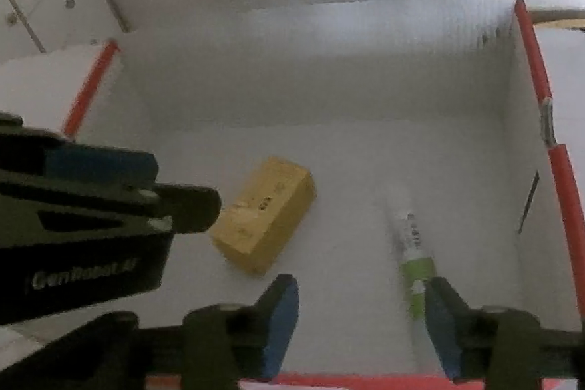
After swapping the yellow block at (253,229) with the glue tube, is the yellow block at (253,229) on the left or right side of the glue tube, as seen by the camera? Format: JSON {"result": "right"}
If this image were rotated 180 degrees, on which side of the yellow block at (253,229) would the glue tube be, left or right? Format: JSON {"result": "left"}
